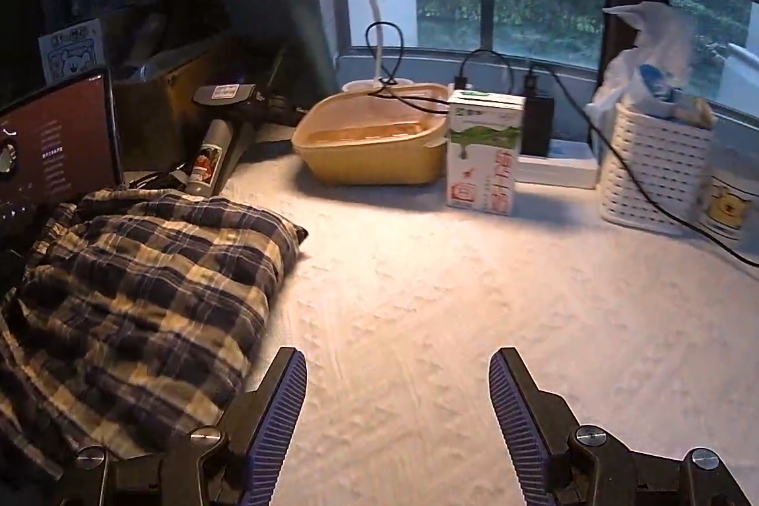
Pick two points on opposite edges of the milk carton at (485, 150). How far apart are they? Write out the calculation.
True span ≈ 6.4 cm
Edge pixels: (447, 146), (518, 154)
Span in pixels = sqrt((518 - 447)^2 + (154 - 146)^2) = 71 px
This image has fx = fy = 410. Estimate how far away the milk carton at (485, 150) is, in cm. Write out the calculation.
Distance from the camera = focal length * true span / span in pixels = 410 * 6.4 / 71 = 37.0 cm
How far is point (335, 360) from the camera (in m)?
0.256
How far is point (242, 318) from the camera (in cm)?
24.0
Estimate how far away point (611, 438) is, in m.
0.071
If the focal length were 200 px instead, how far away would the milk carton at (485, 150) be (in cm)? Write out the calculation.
Distance from the camera = focal length * true span / span in pixels = 200 * 6.4 / 71 = 18.0 cm
